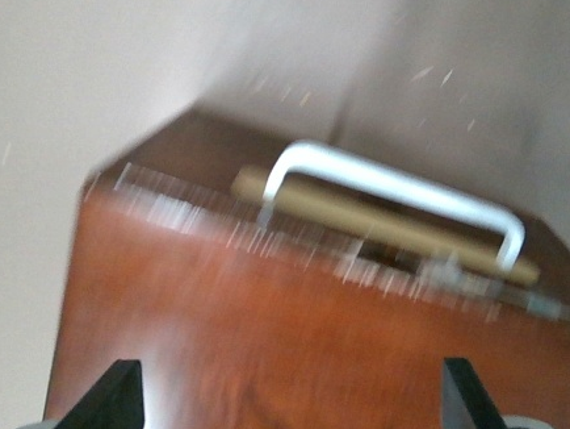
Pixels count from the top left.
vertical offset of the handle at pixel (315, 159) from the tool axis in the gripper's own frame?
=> 6.5 cm up
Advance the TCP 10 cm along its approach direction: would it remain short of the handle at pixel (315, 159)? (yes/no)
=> yes
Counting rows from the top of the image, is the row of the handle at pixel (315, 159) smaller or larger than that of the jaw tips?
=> smaller
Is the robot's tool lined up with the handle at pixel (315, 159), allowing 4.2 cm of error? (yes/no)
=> no
